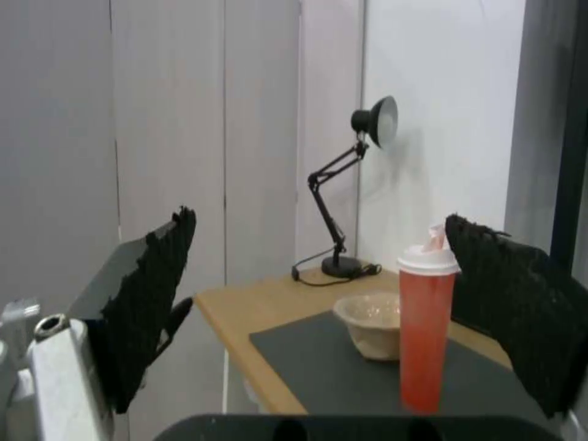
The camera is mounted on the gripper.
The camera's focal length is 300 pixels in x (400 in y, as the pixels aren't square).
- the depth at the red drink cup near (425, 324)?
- 0.433 metres
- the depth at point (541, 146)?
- 0.835 metres
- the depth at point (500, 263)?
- 0.093 metres
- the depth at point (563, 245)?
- 0.782 metres
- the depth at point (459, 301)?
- 0.735 metres
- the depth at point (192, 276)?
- 1.256 metres
